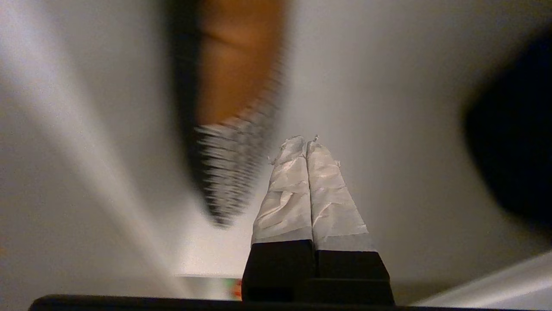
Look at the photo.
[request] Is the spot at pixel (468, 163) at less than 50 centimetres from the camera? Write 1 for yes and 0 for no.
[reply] 0
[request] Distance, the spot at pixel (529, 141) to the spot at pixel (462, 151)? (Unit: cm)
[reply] 14.7
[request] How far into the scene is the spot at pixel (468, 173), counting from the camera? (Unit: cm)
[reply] 66.7
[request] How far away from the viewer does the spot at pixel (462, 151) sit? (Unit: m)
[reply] 0.720
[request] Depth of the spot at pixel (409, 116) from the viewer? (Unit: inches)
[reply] 31.5
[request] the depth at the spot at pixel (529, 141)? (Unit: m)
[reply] 0.583
